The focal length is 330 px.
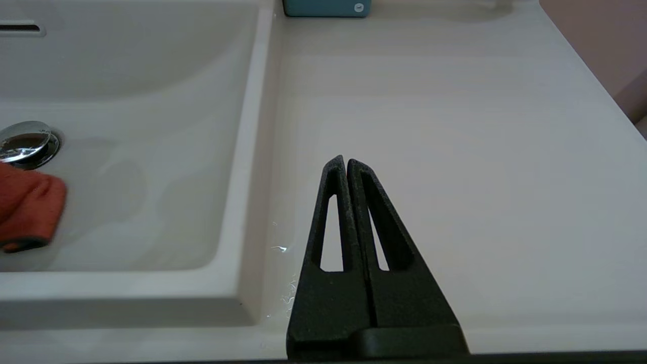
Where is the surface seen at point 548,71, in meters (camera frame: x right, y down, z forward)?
(0.271, -0.135, 0.390)

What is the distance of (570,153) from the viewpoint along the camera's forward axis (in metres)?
0.321

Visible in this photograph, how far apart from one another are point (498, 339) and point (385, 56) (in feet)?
1.058

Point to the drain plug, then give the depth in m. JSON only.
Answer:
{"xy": [25, 141], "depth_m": 0.378}

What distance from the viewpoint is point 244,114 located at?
0.273m

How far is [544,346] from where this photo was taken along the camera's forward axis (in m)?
0.225

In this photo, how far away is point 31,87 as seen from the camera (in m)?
0.415

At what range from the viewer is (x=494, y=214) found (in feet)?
0.929

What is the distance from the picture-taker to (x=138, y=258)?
11.68 inches

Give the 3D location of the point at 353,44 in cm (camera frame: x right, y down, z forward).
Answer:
(3.6, -17.5, 41.3)

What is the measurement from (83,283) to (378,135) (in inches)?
10.39

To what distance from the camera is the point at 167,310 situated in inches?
7.90

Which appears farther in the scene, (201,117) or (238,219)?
(201,117)

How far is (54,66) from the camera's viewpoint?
0.400 metres

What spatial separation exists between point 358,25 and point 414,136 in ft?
0.660

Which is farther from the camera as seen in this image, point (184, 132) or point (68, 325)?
point (184, 132)

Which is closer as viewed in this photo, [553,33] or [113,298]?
[113,298]

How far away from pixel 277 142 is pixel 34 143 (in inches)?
11.70
